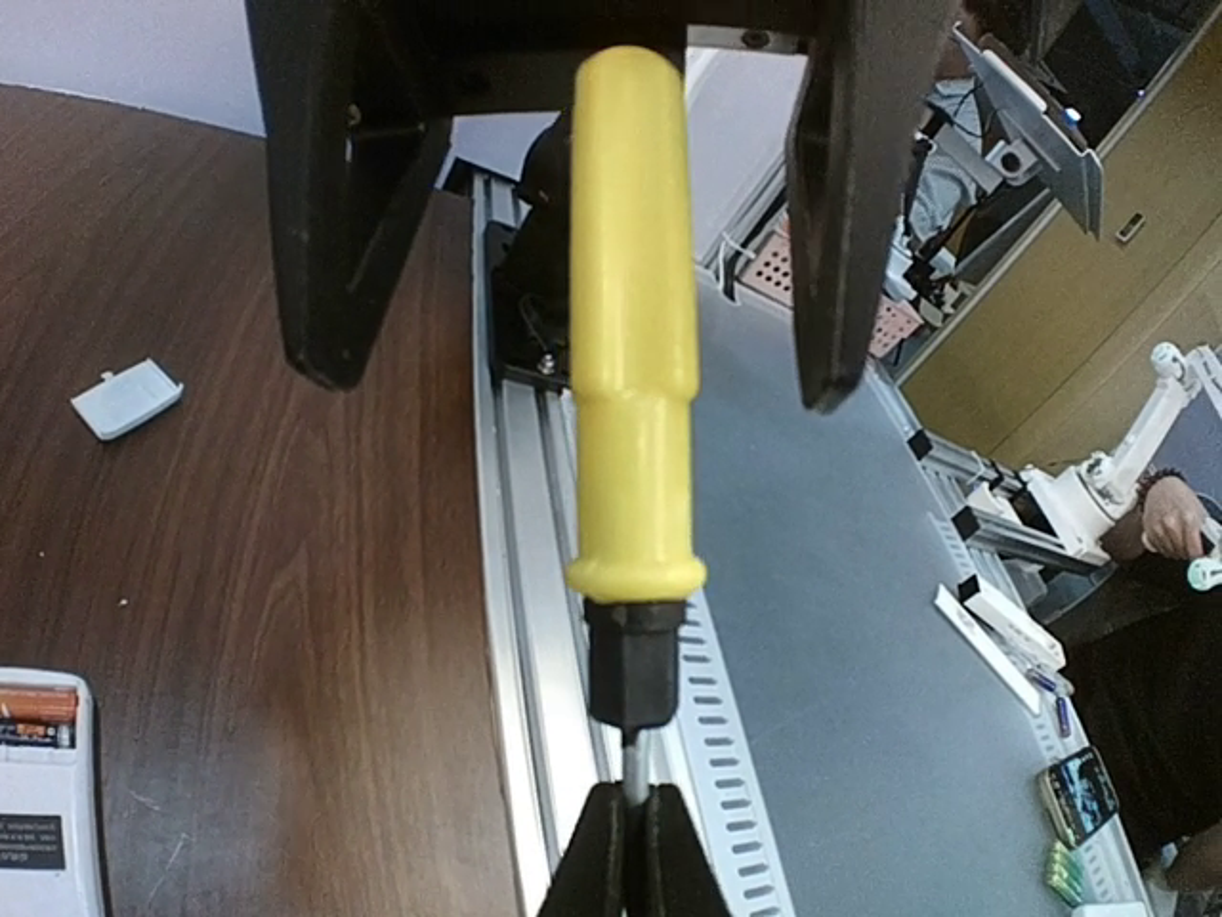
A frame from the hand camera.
Depth comparison of the yellow handle near (634, 272) and the small white plastic chip near (128, 396): the farther is the small white plastic chip.
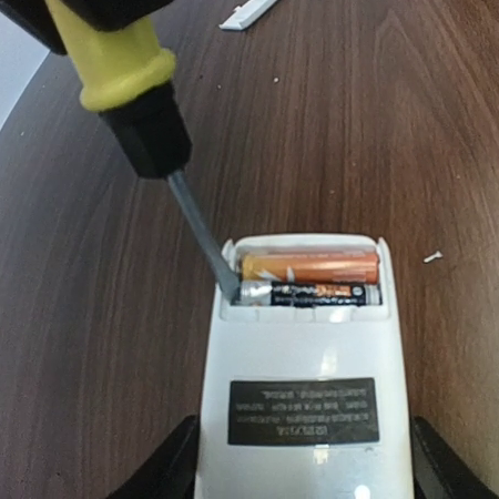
Depth comparison of the orange battery near (350, 265) and the small white plastic chip near (247, 13): the farther is the small white plastic chip.
